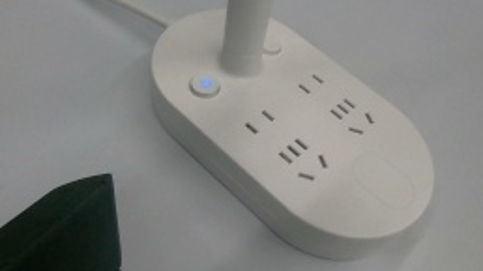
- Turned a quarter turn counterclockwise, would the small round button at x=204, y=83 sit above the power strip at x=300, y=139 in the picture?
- No.
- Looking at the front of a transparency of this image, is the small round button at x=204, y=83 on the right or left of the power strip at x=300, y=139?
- Left.
